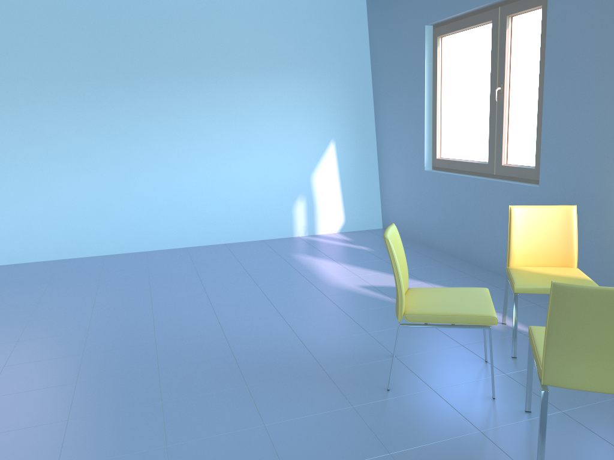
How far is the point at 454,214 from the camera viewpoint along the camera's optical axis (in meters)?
4.51

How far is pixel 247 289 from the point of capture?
12.9 feet

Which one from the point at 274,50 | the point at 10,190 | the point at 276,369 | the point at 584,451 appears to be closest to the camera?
the point at 584,451

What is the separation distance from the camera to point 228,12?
17.3ft

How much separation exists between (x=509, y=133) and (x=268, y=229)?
103 inches

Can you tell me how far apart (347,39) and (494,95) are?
7.33 ft

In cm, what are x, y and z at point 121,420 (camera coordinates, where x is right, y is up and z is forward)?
(-78, -81, 225)

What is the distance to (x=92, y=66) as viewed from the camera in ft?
16.2

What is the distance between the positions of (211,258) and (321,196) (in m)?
1.42

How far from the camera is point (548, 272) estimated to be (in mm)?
2798

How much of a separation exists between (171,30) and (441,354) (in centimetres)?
404

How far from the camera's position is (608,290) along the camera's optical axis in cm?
155

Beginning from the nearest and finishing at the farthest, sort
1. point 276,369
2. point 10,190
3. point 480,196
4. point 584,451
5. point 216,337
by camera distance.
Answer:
1. point 584,451
2. point 276,369
3. point 216,337
4. point 480,196
5. point 10,190

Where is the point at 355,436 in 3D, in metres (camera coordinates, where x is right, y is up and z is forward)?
(0.19, -0.80, 2.06)

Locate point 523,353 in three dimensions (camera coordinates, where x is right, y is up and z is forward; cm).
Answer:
(110, -63, 271)

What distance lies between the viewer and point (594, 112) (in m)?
3.04

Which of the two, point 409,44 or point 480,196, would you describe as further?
point 409,44

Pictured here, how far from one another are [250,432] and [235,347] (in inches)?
33.4

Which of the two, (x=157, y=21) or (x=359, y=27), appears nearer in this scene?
(x=157, y=21)

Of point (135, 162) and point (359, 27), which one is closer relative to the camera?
point (135, 162)

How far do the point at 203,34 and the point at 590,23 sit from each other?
138 inches

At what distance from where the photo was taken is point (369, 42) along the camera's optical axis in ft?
18.8

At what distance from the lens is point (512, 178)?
387 centimetres
